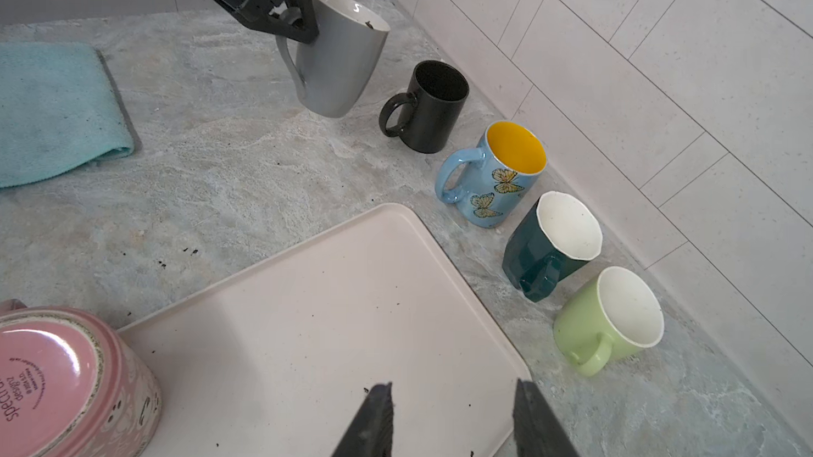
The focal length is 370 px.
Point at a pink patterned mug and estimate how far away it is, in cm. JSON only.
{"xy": [51, 393], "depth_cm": 19.0}
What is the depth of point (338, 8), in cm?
36.5
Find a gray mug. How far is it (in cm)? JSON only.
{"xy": [334, 63], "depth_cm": 35.8}
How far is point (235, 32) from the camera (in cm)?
54.8
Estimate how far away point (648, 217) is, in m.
0.58
